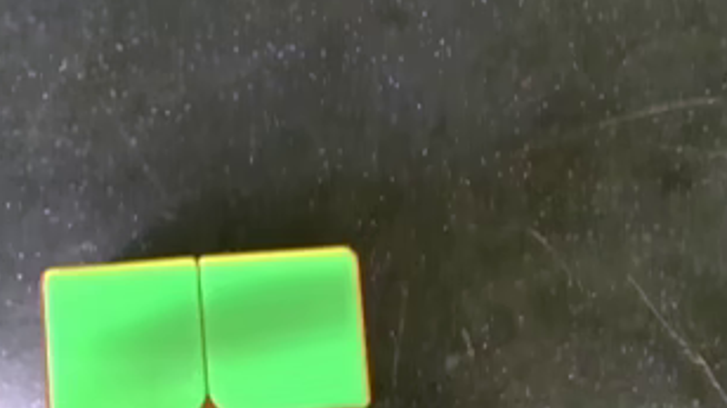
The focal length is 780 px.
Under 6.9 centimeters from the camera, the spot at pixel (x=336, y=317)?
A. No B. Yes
A. No
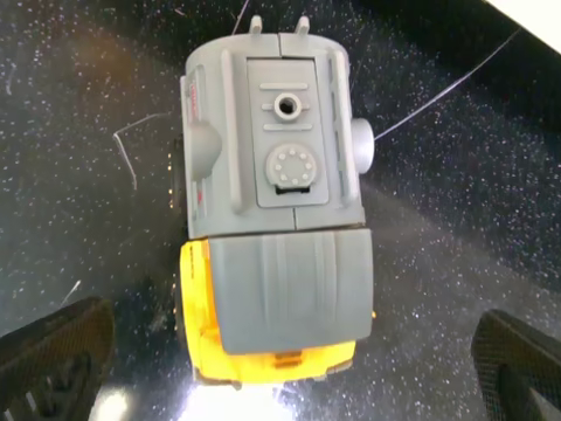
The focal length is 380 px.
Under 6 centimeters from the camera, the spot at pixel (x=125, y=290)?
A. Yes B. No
B. No
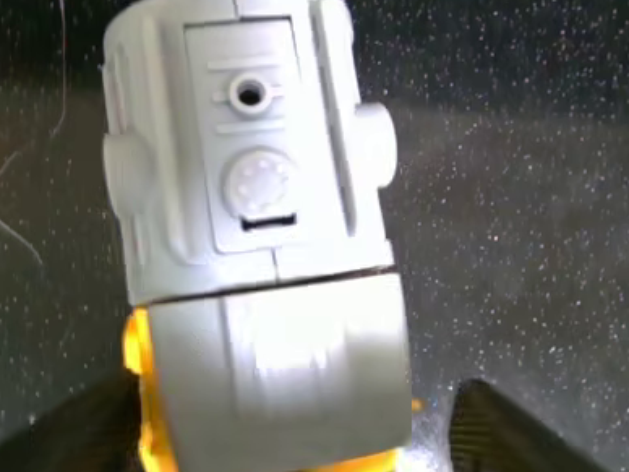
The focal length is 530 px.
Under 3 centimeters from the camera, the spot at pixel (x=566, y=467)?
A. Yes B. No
B. No
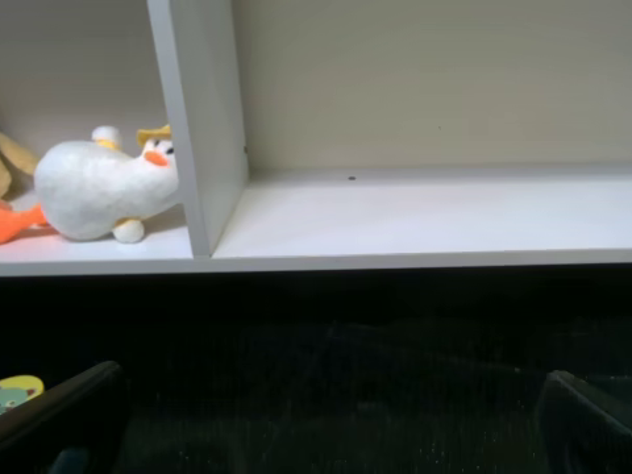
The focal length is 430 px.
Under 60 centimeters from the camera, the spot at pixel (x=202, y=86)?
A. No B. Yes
B. Yes
